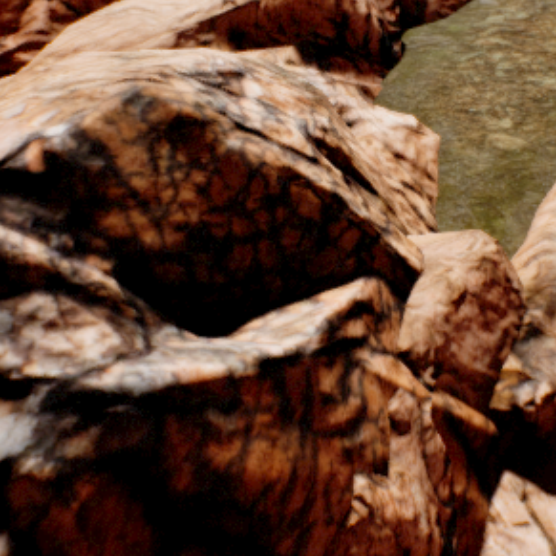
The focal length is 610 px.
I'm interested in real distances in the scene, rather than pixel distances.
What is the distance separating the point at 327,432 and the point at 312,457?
1.21ft

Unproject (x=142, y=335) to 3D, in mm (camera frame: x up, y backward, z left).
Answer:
(-622, -8042, 1633)

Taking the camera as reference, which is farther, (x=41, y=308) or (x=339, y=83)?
(x=339, y=83)

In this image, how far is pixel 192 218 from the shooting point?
9082mm

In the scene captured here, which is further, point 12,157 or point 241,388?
point 12,157

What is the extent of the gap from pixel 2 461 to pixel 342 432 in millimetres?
3798

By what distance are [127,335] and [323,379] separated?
2.51m

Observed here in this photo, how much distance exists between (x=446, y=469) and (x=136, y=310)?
476cm

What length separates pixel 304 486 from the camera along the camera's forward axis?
774cm

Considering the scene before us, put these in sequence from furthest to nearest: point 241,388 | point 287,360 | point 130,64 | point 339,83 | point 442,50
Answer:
point 442,50
point 339,83
point 130,64
point 287,360
point 241,388

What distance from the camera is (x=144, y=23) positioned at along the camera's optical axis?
70.4 feet

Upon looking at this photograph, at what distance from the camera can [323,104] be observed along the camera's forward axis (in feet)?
42.5

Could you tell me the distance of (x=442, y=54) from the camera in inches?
814

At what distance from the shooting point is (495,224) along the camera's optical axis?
14743 mm

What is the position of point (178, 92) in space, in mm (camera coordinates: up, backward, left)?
(2968, -9531, 1580)

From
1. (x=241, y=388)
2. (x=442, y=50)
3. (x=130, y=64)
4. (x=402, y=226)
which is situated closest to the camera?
(x=241, y=388)

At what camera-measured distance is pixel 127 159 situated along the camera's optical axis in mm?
8963

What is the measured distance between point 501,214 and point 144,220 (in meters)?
9.65

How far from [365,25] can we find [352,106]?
15.7ft

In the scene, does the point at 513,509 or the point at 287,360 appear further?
the point at 513,509

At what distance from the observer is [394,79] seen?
775 inches

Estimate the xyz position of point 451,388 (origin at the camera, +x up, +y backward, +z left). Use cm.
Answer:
(-162, -970, -269)

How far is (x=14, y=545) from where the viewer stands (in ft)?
21.3
